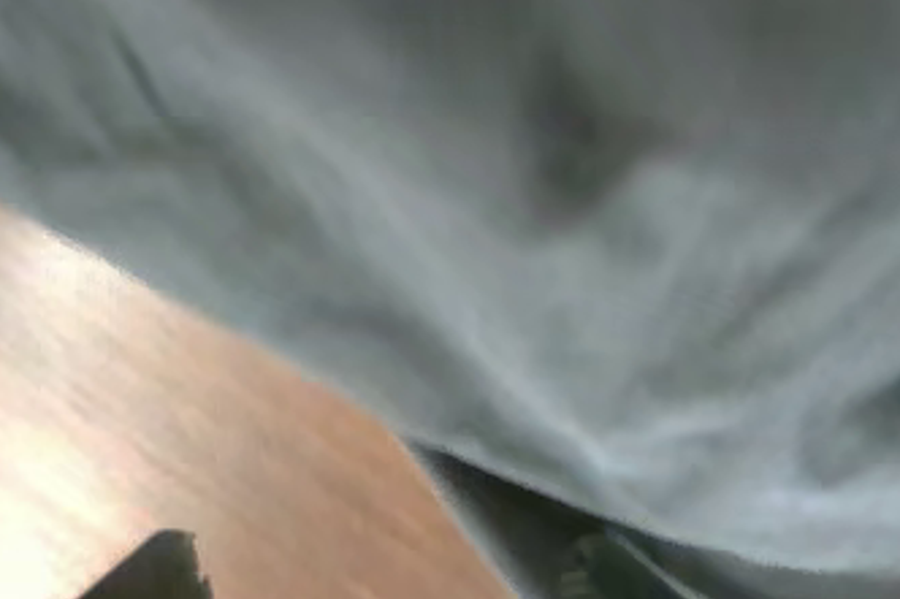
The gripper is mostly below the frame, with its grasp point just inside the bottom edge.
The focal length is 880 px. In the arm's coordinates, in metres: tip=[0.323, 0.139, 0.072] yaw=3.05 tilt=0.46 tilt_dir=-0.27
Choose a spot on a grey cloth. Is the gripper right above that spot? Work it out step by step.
Grey cloth: pixel (608, 123)
Where the gripper would land: (553, 335)
Error right in the image ≈ 0.006 m
Error up in the image ≈ 0.038 m
Image right, in the arm's axes = (cos(yaw), sin(yaw)) = (cos(3.05), sin(3.05)) = (-0.996, 0.091)
Image up, in the arm's axes = (-sin(yaw), cos(yaw)) = (-0.091, -0.996)
Move = error right · image right + error up · image up = 0.006 · (-0.996, 0.091) + 0.038 · (-0.091, -0.996) = (-0.009, -0.037) m
New position = tip + move = (0.323, 0.139) + (-0.009, -0.037) = (0.314, 0.102) m
Length of the move = √((-0.009)² + (-0.037)²) = 0.038 m
Lined up (within 0.02 m)? 0.038 ≥ 0.02, so no
